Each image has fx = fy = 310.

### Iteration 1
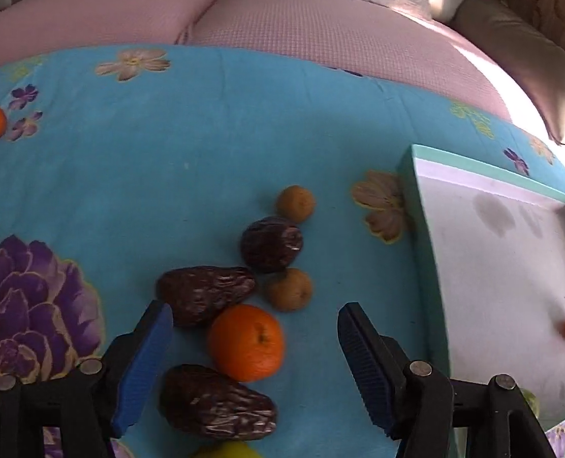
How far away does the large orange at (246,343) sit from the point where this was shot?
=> 13.5 cm
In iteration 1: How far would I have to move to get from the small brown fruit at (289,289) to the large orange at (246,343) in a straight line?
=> 4.1 cm

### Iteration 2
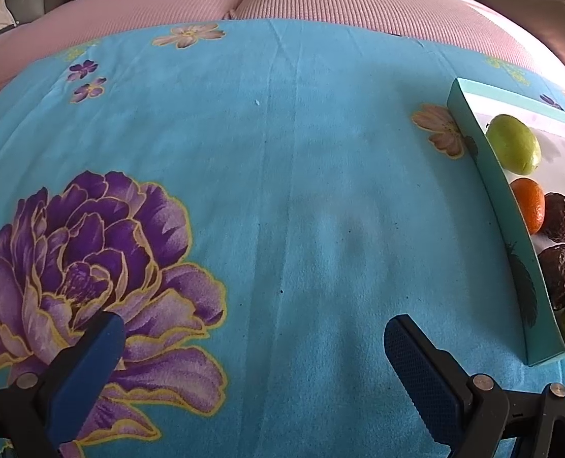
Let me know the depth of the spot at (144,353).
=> 12.8 cm
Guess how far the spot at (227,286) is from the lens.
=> 14.9 cm
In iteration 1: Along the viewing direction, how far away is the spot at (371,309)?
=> 18.6 cm
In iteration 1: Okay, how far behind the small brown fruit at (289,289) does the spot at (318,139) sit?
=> 9.9 cm
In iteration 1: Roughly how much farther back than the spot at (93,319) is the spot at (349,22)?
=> 30.3 cm
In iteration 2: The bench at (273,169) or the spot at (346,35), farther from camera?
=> the spot at (346,35)
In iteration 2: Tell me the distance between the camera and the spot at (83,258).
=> 15.1 cm
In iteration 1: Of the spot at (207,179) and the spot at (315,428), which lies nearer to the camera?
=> the spot at (315,428)
